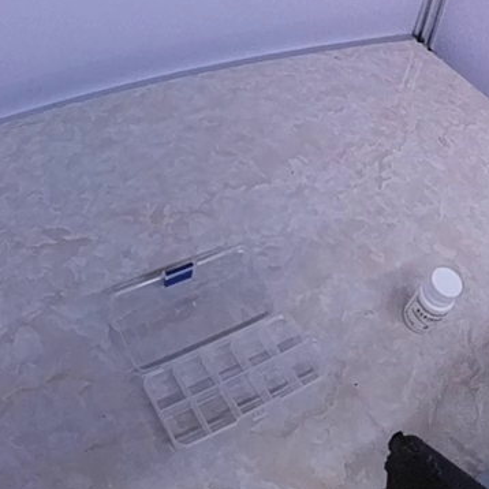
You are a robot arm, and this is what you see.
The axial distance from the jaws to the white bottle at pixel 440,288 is 0.223 m.
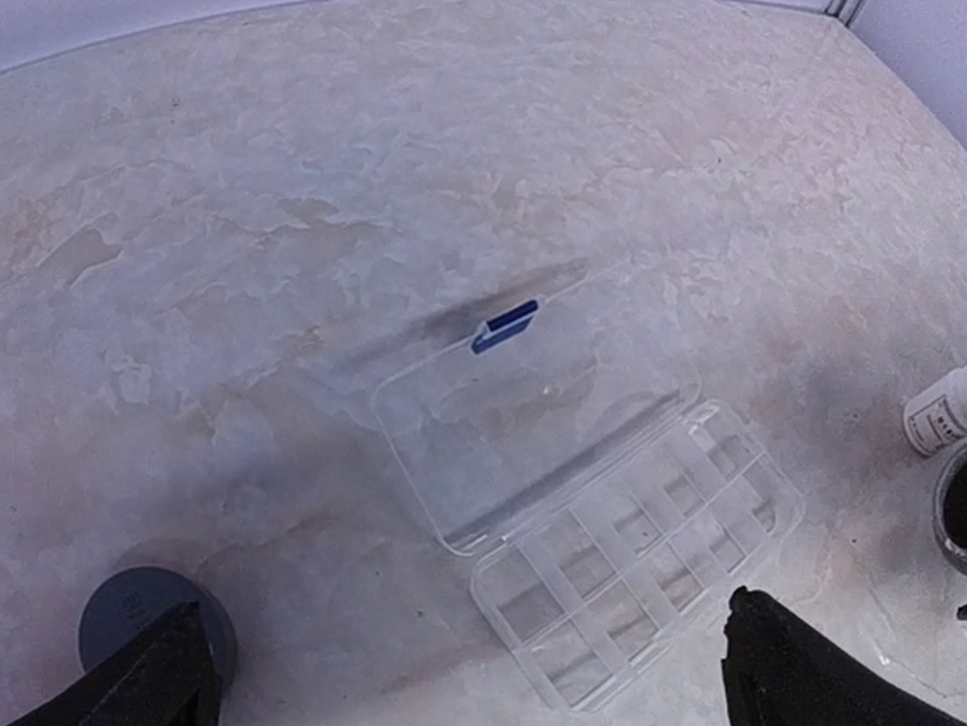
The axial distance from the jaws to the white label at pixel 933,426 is 0.138 m.
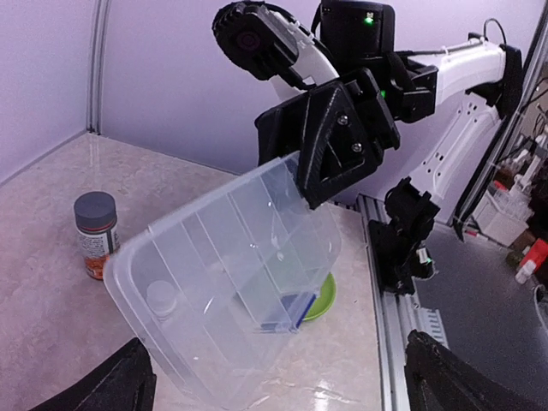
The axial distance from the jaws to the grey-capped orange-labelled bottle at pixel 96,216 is 0.196 m.
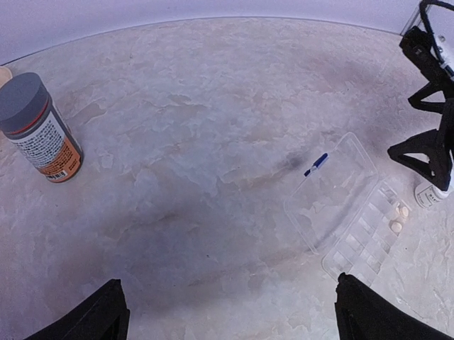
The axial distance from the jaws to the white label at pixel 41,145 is 0.098 m.
